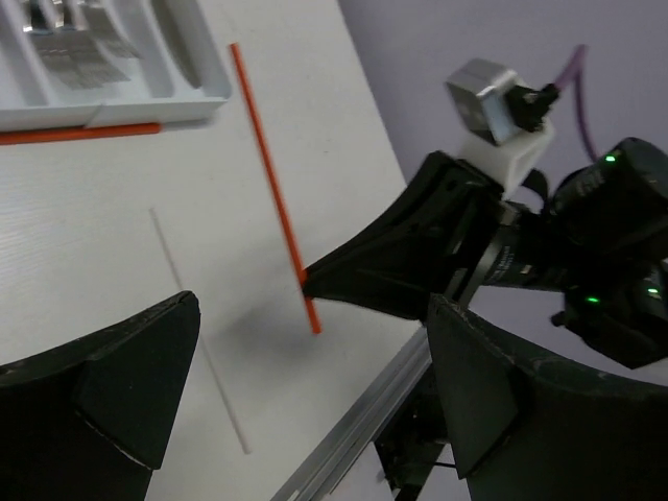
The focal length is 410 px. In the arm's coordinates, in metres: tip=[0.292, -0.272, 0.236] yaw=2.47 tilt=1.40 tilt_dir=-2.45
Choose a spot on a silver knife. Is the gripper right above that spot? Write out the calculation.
Silver knife: pixel (172, 36)
Going straight down, the gripper lands at: (77, 361)
Offset right in the picture: about 0.005 m
Offset up in the picture: about 0.312 m
Picture right, in the arm's axes = (cos(yaw), sin(yaw)) = (cos(2.47), sin(2.47)) = (-0.783, 0.622)
Picture up, in the arm's axes = (-sin(yaw), cos(yaw)) = (-0.622, -0.783)
Move = offset right * picture right + offset up * picture up = 0.005 * (-0.783, 0.622) + 0.312 * (-0.622, -0.783) = (-0.198, -0.241) m
Target = tip + move = (0.292, -0.272) + (-0.198, -0.241) = (0.094, -0.513) m
Length of the move = sqrt((-0.198)^2 + (-0.241)^2) = 0.312 m
Lined up (within 0.02 m)? 0.312 >= 0.02, so no
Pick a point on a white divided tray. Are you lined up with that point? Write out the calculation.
White divided tray: pixel (36, 101)
Going straight down, the gripper lands at: (77, 361)
Offset right in the picture: about -0.075 m
Offset up in the picture: about 0.170 m
Picture right, in the arm's axes = (cos(yaw), sin(yaw)) = (cos(2.47), sin(2.47)) = (-0.783, 0.622)
Picture up, in the arm's axes = (-sin(yaw), cos(yaw)) = (-0.622, -0.783)
Move = offset right * picture right + offset up * picture up = -0.075 * (-0.783, 0.622) + 0.170 * (-0.622, -0.783) = (-0.047, -0.180) m
Target = tip + move = (0.292, -0.272) + (-0.047, -0.180) = (0.245, -0.452) m
Length of the move = sqrt((-0.047)^2 + (-0.180)^2) = 0.186 m
Lined up (within 0.02 m)? 0.186 >= 0.02, so no
